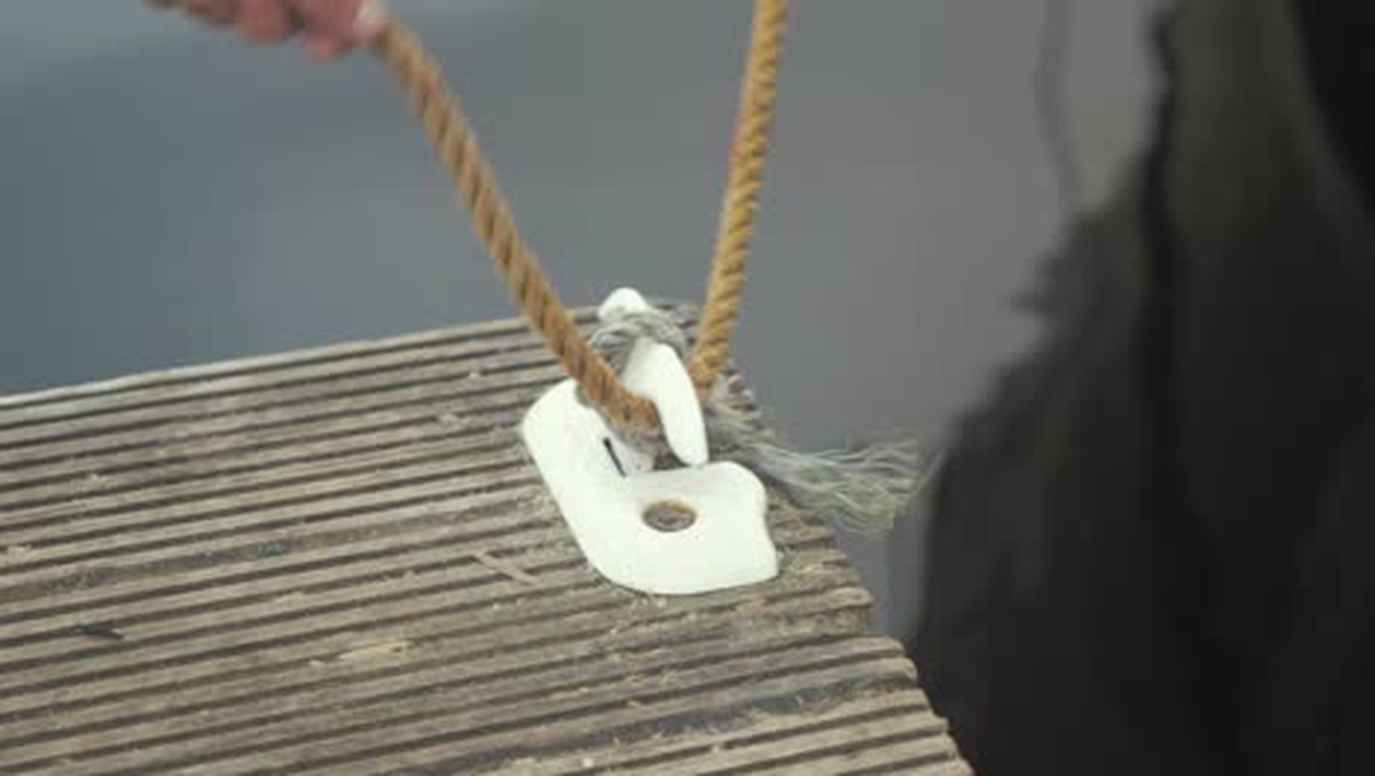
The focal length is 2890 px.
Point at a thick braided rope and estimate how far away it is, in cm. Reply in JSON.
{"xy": [503, 227], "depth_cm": 143.7}
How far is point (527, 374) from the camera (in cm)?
165.4
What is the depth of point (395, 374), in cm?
165.6
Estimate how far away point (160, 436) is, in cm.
160.9
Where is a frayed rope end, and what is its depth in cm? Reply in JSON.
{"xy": [777, 462], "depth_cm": 156.2}
